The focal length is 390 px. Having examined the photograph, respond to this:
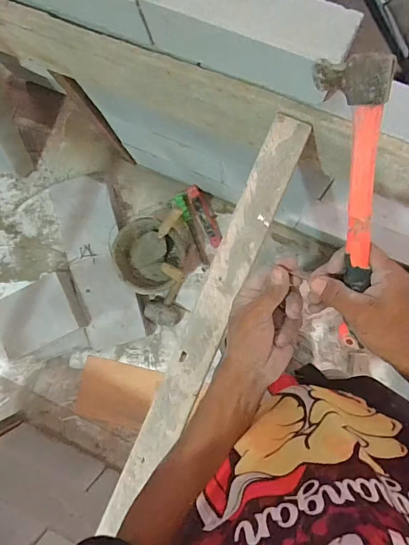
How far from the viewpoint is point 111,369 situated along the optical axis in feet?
4.536

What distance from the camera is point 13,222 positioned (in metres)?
1.434

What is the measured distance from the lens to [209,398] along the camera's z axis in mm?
401

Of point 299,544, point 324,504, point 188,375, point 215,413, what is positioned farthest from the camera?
point 188,375

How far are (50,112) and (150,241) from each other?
1.955 feet

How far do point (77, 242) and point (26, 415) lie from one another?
0.624 metres

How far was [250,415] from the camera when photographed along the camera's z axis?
1.320 feet

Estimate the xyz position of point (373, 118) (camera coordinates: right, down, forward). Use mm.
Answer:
(127, -116, 297)

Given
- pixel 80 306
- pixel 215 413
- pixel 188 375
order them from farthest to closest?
pixel 80 306
pixel 188 375
pixel 215 413

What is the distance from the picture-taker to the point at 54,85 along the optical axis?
1.332m

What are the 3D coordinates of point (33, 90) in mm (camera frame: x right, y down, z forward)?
(-574, -611, 1325)

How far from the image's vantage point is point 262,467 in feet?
1.113

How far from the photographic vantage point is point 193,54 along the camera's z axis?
57.8 centimetres

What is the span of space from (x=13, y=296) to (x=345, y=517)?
1221 millimetres

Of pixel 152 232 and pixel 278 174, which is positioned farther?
pixel 152 232

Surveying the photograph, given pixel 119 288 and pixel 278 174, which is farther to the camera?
pixel 119 288

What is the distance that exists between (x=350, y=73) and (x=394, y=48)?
40.38 inches

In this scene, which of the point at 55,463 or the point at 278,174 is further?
the point at 55,463

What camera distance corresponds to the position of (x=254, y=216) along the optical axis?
0.563 metres

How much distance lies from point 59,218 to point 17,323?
39.1 cm

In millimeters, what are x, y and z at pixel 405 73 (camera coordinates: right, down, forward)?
(610, -605, 1200)

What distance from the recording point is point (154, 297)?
4.420 feet

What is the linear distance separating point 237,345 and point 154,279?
3.121 feet
